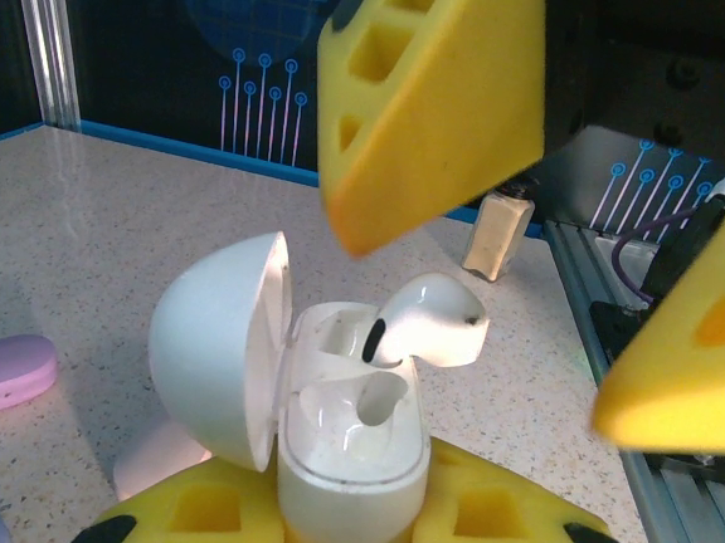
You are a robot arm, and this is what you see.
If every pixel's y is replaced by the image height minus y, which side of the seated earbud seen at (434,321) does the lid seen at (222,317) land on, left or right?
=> left
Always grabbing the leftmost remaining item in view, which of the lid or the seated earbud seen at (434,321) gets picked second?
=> the seated earbud
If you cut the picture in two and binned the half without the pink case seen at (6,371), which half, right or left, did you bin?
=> right
